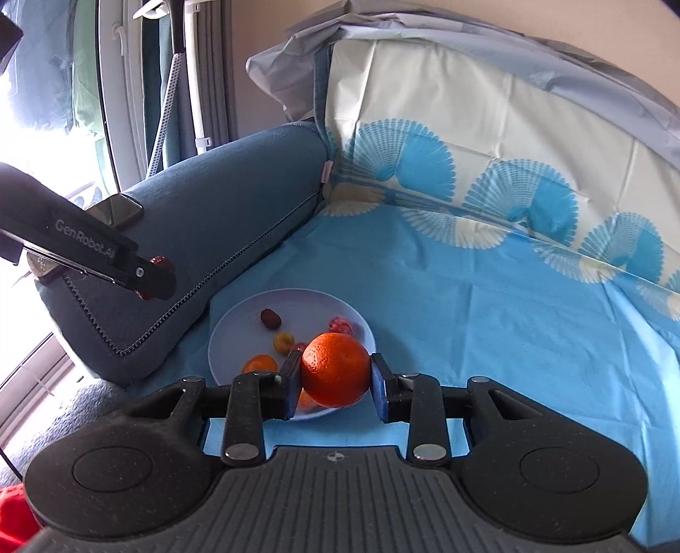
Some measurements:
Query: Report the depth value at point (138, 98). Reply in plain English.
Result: Roughly 77.3 cm.
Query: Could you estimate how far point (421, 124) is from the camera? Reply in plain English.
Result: Somewhere near 60.5 cm.
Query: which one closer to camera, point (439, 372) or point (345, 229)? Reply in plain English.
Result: Point (439, 372) is nearer the lens.
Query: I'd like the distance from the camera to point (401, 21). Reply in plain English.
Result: Estimated at 51.1 cm.
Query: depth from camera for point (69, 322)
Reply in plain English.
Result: The camera is 24.4 cm from point (69, 322).
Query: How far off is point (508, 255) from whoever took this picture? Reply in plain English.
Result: Around 57.7 cm.
